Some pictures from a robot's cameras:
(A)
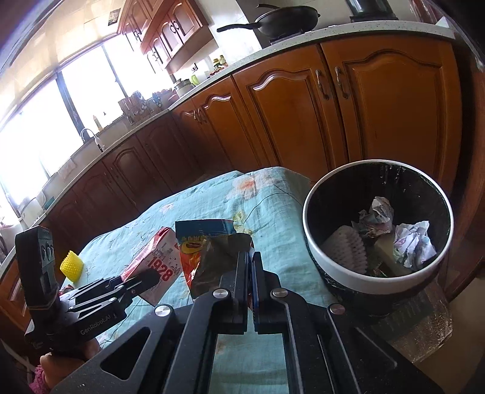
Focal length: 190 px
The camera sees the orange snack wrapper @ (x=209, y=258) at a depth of 4.7 inches.
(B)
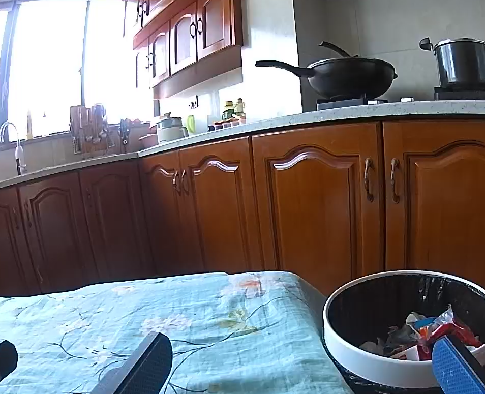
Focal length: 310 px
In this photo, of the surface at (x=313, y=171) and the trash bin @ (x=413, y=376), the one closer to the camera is the trash bin @ (x=413, y=376).
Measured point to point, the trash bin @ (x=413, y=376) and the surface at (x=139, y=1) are 98.4 inches apart.
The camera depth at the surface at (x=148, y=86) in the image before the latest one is 64.5 inches.
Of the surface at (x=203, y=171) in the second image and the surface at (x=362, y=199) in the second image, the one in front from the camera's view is the surface at (x=362, y=199) in the second image.
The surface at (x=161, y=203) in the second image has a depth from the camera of 63.0 inches.
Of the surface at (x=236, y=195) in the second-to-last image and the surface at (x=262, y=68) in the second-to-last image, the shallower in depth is the surface at (x=236, y=195) in the second-to-last image.
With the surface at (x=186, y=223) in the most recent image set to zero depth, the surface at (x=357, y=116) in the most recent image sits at -27.2 inches.
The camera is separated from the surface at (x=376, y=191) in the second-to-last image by 9.9 inches.
